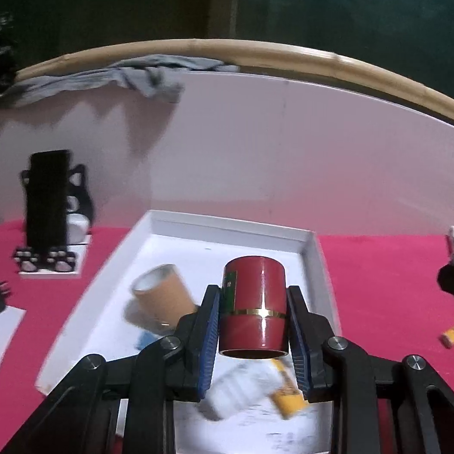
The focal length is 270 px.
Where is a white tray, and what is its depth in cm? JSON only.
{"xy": [198, 243], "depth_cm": 39.6}
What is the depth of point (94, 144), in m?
0.330
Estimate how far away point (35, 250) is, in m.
0.267
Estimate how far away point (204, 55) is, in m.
0.318
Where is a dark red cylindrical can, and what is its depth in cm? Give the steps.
Pixel: (253, 290)
Opposite edges: (220, 307), (286, 307)
Size in the image = 286 - 220 = 66 px
Actual size ≈ 2.7 cm
Distance from the camera = focal length * actual size / size in the image = 270 * 2.7 / 66 = 11.0 cm
